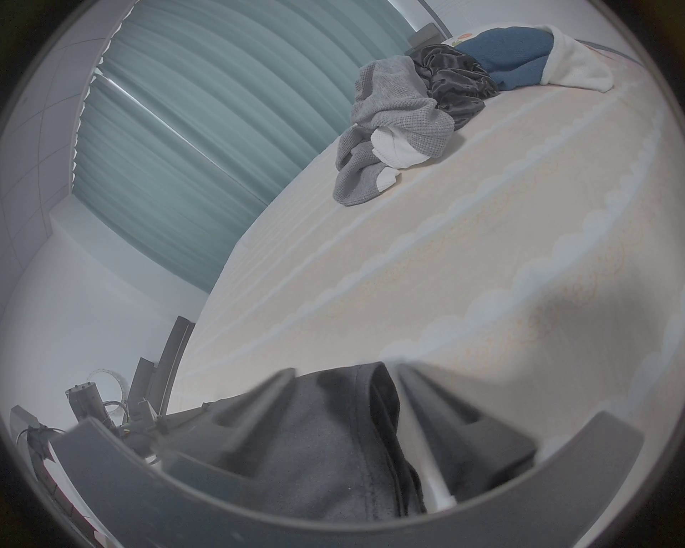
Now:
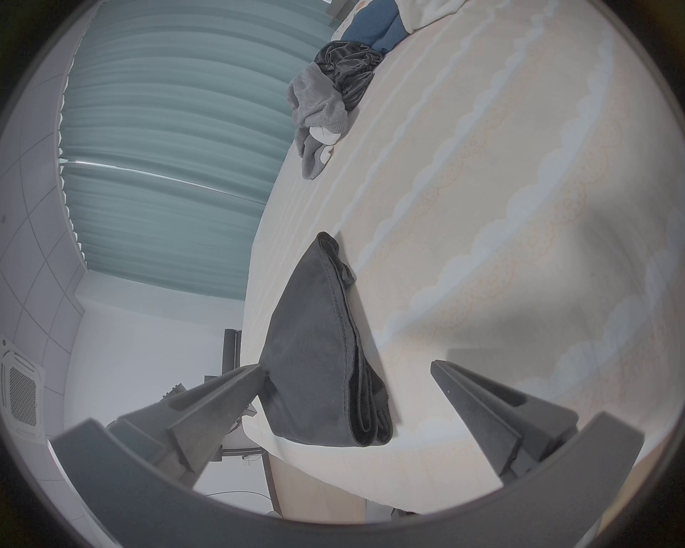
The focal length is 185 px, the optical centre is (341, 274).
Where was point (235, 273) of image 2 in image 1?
[210, 262]
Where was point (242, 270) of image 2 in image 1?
[218, 262]
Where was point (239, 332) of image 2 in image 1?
[192, 324]
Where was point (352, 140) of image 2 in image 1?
[453, 174]
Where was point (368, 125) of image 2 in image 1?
[499, 167]
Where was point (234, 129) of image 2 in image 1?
[267, 115]
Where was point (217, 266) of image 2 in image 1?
[194, 248]
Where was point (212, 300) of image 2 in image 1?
[176, 281]
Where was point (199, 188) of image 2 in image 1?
[206, 161]
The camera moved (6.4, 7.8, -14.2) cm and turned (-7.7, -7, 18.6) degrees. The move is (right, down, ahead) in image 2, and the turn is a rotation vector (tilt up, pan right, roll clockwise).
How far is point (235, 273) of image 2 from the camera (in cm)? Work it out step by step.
In image 1: (210, 262)
Lens distortion: too large to triangulate
Depth: about 213.4 cm
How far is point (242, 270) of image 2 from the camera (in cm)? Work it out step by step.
In image 1: (218, 262)
Lens distortion: too large to triangulate
Depth: about 212.8 cm
